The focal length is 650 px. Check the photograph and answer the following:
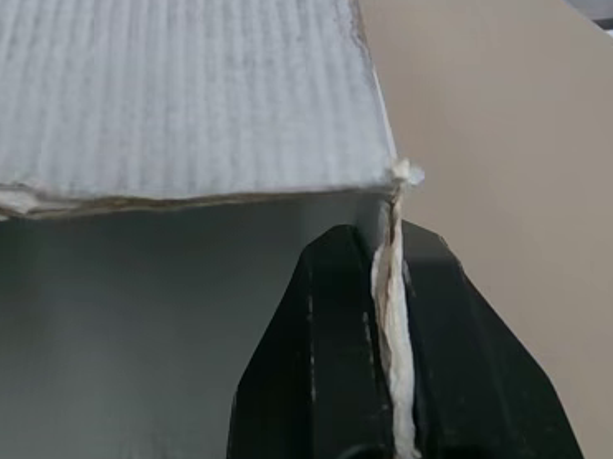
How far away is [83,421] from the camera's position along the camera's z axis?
0.431 feet

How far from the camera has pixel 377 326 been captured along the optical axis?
66 mm

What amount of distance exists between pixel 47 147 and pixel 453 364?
47 millimetres

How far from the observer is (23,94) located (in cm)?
7.1

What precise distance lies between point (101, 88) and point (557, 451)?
6.1 centimetres

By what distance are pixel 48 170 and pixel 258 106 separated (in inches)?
0.92

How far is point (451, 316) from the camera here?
67 millimetres

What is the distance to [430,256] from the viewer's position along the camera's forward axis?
7.1 centimetres

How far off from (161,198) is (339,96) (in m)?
0.023

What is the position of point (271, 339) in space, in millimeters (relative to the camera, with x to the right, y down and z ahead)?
(-4, 11, 69)

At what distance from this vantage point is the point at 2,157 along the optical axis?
0.067 metres

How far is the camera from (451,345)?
6.5cm

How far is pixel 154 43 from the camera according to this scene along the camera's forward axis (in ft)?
0.257

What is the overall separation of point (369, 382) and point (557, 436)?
0.018 meters

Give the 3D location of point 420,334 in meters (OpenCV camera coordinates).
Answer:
(0.011, 0.010, 0.065)

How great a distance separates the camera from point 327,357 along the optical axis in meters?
0.064

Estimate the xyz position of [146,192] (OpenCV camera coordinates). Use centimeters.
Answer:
(-1.7, -0.4, 6.7)

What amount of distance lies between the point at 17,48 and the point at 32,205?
0.023 m
